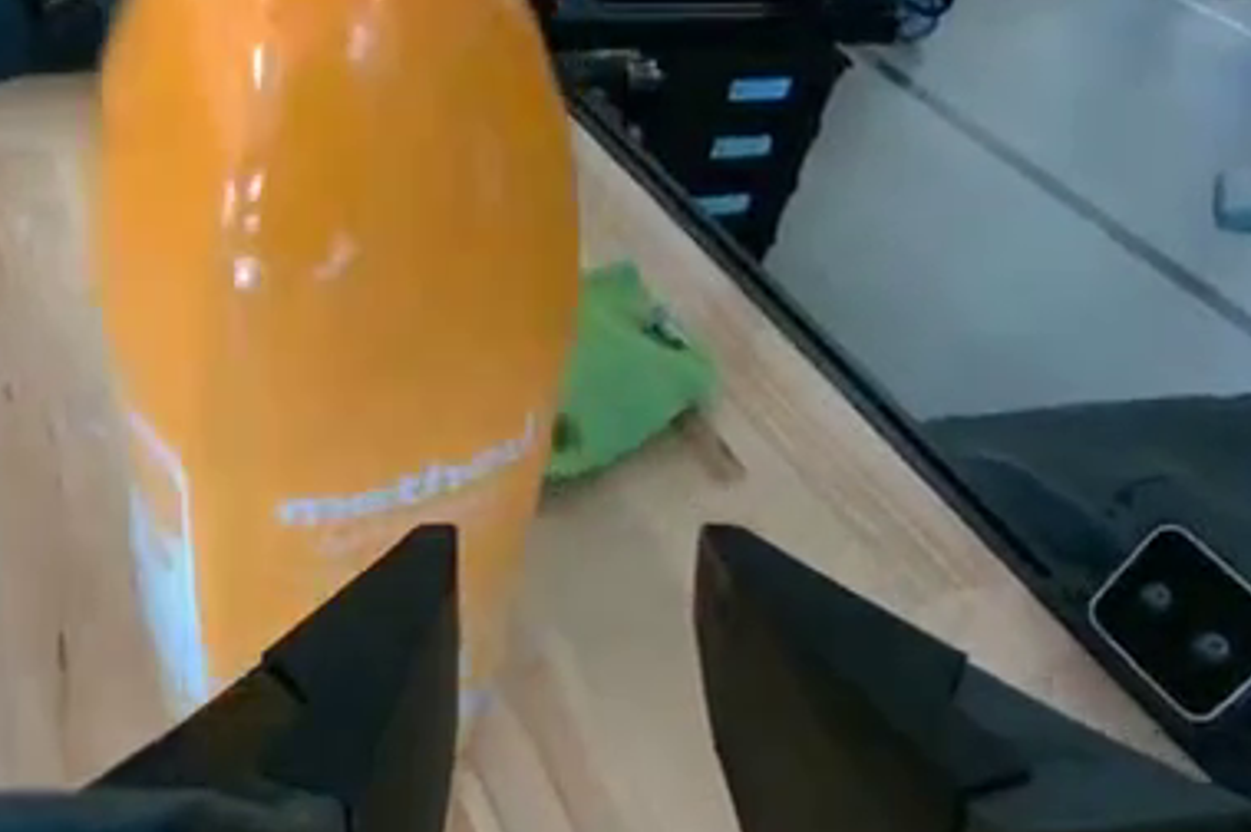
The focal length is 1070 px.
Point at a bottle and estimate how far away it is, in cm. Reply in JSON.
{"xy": [335, 259], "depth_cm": 13.8}
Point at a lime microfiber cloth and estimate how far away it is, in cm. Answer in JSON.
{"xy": [638, 368], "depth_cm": 37.6}
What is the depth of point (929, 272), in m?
2.09
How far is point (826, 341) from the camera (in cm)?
42.4
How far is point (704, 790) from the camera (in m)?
0.27
